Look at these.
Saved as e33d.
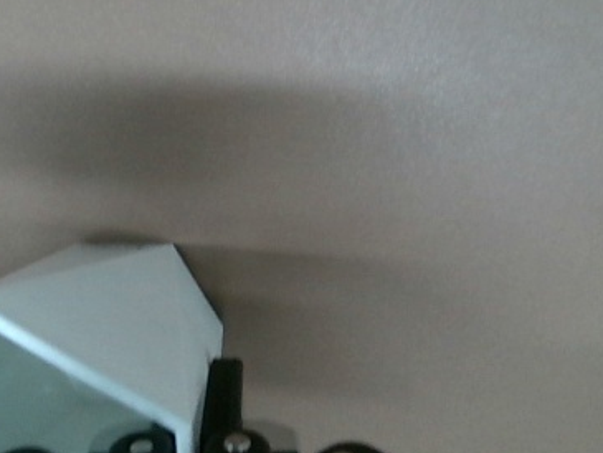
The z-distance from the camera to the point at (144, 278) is 17.3 centimeters.
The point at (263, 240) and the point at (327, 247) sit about 2.1 centimeters from each other.
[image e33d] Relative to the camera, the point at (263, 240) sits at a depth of 21.1 centimeters.
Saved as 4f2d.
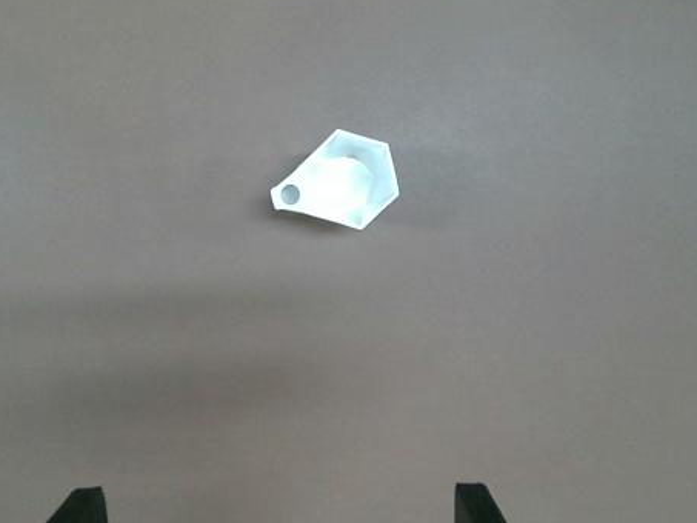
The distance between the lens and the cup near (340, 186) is 55.6 centimeters.
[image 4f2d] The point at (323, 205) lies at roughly 54.6 centimeters from the camera.
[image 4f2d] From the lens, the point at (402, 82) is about 60.6 centimeters away.
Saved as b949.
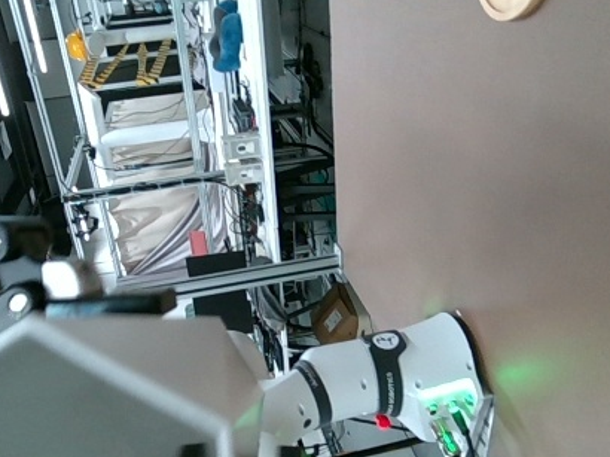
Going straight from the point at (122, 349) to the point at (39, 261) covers 9.0 centimeters.
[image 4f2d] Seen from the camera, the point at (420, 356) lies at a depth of 63.7 centimeters.
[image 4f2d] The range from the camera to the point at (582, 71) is 61.1 centimeters.
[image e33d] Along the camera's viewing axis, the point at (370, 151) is 20.4 centimeters out.
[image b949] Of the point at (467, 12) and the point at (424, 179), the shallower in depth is the point at (467, 12).
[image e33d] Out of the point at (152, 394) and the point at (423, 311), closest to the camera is the point at (152, 394).
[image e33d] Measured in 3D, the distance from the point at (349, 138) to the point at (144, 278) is 7.8 centimeters.
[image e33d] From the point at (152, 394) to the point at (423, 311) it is 11.2 centimeters.
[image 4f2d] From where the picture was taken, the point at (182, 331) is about 62.5 centimeters away.
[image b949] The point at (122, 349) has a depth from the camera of 15.6 centimeters.
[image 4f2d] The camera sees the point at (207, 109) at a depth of 60.1 centimeters.
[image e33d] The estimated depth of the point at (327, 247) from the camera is 21.1 centimeters.
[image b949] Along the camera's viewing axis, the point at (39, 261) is 22.4 centimeters out.
